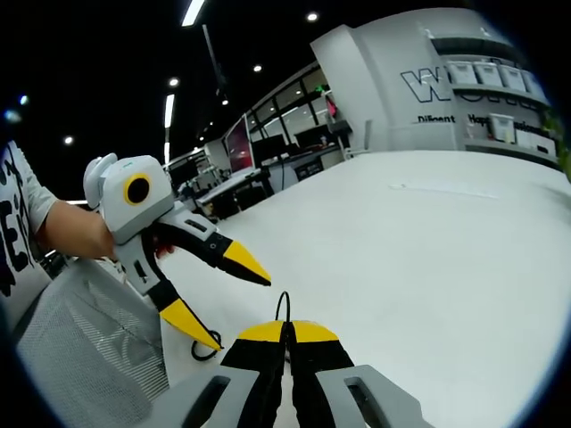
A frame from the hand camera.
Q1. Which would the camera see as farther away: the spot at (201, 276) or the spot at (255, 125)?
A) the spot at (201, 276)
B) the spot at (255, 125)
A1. B)

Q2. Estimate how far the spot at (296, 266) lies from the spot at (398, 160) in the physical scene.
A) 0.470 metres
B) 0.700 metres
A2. B)

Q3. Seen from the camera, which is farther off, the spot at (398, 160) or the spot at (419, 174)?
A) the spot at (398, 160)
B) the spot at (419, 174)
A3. A)

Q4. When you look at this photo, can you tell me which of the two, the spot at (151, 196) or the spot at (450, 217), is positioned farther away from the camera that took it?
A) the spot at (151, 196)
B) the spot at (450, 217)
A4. B)

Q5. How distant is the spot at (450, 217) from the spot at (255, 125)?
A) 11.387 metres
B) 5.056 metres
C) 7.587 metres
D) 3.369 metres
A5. B)

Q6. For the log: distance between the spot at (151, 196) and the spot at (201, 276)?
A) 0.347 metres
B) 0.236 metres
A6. B)

